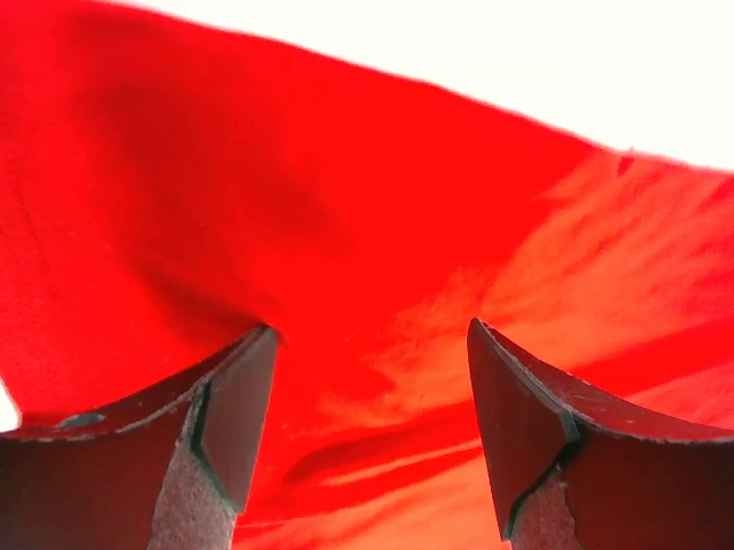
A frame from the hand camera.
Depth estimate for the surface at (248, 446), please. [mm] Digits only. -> 118
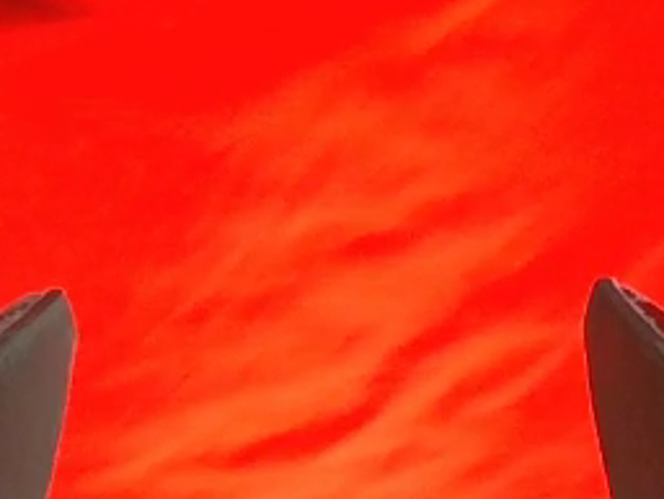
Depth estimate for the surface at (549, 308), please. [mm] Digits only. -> 350
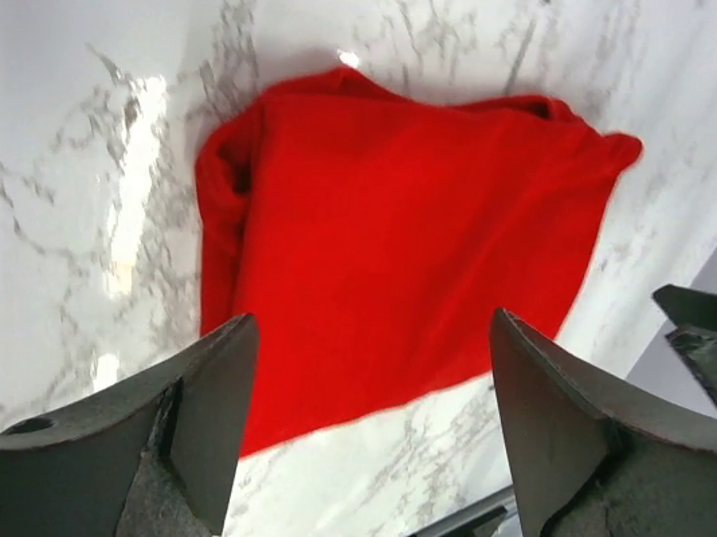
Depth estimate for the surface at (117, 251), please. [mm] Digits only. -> 209
